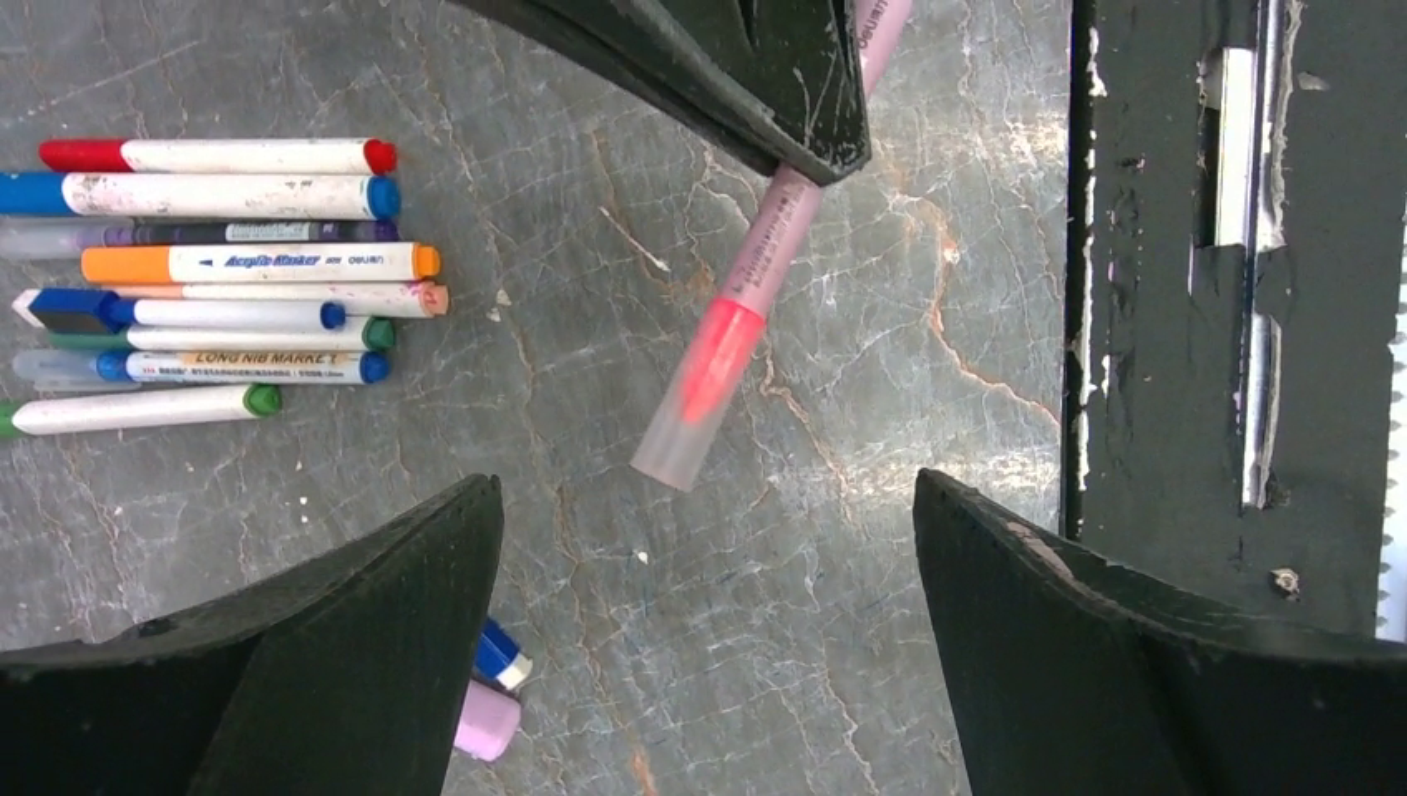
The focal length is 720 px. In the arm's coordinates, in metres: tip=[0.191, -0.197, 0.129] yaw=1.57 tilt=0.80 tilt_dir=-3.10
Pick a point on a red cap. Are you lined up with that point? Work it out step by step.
Red cap: at (65, 153)
Spot straight below the gripper: (725, 422)
Offset right in the picture ≈ -0.227 m
Offset up in the picture ≈ 0.098 m
Picture right, in the arm's axes = (cos(yaw), sin(yaw)) = (cos(1.57), sin(1.57)) = (0.001, 1.000)
Picture up, in the arm's axes = (-sin(yaw), cos(yaw)) = (-1.000, 0.001)
Move = offset right × picture right + offset up × picture up = -0.227 × (0.001, 1.000) + 0.098 × (-1.000, 0.001) = (-0.098, -0.227) m
Target = tip + move = (0.191, -0.197) + (-0.098, -0.227) = (0.093, -0.424) m
Length of the move = √((-0.098)² + (-0.227)²) = 0.247 m
Lined up (within 0.02 m)? 0.247 ≥ 0.02, so no
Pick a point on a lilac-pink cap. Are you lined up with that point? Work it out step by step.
Lilac-pink cap: at (490, 713)
Spot straight below the gripper: (725, 422)
Offset right in the picture ≈ -0.088 m
Offset up in the picture ≈ -0.108 m
Picture right, in the arm's axes = (cos(yaw), sin(yaw)) = (cos(1.57), sin(1.57)) = (0.001, 1.000)
Picture up, in the arm's axes = (-sin(yaw), cos(yaw)) = (-1.000, 0.001)
Move = offset right × picture right + offset up × picture up = -0.088 × (0.001, 1.000) + (-0.108) × (-1.000, 0.001) = (0.108, -0.088) m
Target = tip + move = (0.191, -0.197) + (0.108, -0.088) = (0.299, -0.285) m
Length of the move = √(0.108² + (-0.088)²) = 0.139 m
Lined up (within 0.02 m)? 0.139 ≥ 0.02, so no
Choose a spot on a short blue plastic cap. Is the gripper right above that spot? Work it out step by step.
Short blue plastic cap: at (374, 360)
Spot straight below the gripper: (725, 422)
Offset right in the picture ≈ -0.126 m
Offset up in the picture ≈ 0.025 m
Picture right, in the arm's axes = (cos(yaw), sin(yaw)) = (cos(1.57), sin(1.57)) = (0.001, 1.000)
Picture up, in the arm's axes = (-sin(yaw), cos(yaw)) = (-1.000, 0.001)
Move = offset right × picture right + offset up × picture up = -0.126 × (0.001, 1.000) + 0.025 × (-1.000, 0.001) = (-0.025, -0.126) m
Target = tip + move = (0.191, -0.197) + (-0.025, -0.126) = (0.166, -0.323) m
Length of the move = √((-0.025)² + (-0.126)²) = 0.128 m
Lined up (within 0.02 m)? 0.128 ≥ 0.02, so no
